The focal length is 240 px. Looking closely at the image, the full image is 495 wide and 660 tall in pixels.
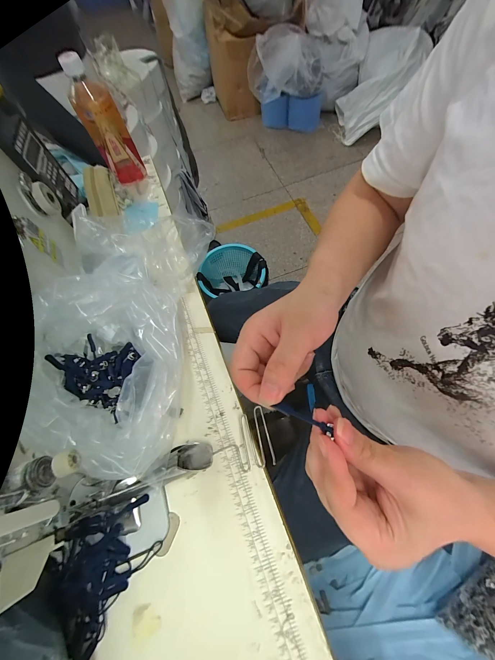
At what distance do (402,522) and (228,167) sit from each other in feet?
5.539

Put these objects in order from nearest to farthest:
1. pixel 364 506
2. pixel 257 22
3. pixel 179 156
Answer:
pixel 364 506 < pixel 179 156 < pixel 257 22

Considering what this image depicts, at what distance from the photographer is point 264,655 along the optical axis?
235 mm

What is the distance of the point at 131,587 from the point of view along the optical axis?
262mm

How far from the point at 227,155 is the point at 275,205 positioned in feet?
1.436

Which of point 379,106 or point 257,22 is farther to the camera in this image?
point 379,106

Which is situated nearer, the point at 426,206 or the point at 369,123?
the point at 426,206

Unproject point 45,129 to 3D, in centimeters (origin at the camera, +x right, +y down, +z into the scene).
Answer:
(-40.6, -40.2, 49.1)

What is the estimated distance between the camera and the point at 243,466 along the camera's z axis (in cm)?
30.0

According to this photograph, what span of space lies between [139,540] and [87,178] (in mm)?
623

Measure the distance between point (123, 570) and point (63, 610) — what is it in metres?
0.061

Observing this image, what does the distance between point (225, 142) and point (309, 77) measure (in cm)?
54.1

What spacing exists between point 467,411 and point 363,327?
5.53 inches

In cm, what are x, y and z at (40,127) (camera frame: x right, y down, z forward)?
(-41.0, -40.1, 48.5)

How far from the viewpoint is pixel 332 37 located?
1367 millimetres

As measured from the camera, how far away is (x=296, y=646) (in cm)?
23.6

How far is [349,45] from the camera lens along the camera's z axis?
137.6 centimetres

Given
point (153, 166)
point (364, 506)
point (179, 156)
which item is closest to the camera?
point (364, 506)

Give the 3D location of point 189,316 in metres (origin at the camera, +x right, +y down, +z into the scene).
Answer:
(-0.092, -0.021, 0.390)

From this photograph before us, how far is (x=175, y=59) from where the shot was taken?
149.0 centimetres

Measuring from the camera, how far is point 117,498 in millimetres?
283

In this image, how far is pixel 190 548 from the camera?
0.274 metres
